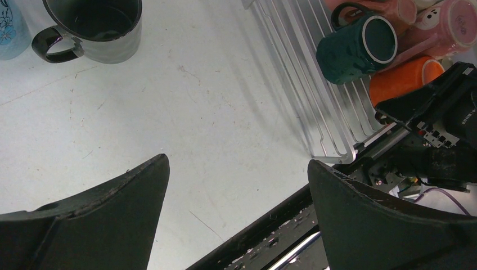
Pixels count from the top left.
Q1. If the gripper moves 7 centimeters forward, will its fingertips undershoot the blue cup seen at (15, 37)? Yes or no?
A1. yes

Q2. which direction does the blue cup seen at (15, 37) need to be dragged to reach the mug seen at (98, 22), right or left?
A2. right

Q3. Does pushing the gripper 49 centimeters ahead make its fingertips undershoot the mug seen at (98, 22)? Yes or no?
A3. no

